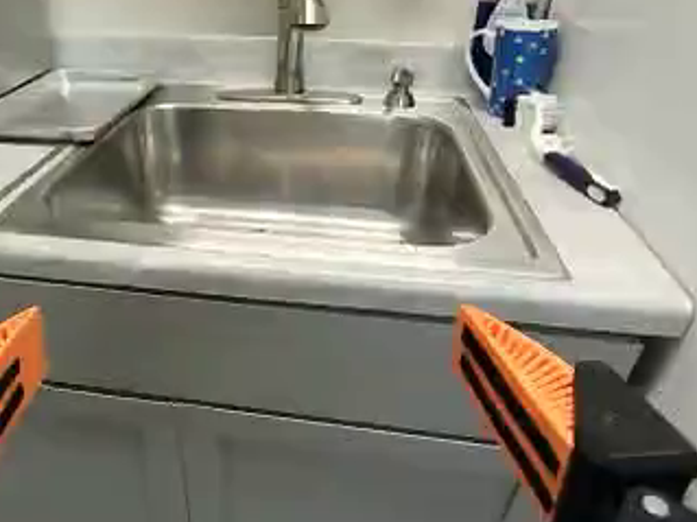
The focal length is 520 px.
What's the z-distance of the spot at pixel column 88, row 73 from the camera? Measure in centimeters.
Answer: 93cm.
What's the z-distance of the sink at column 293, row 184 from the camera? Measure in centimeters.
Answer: 93cm.
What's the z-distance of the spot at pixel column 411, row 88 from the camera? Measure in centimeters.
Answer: 98cm.
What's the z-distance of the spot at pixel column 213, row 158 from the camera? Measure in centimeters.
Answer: 90cm.
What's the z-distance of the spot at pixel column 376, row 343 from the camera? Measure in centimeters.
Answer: 54cm.
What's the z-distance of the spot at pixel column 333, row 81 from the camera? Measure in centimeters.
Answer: 97cm.
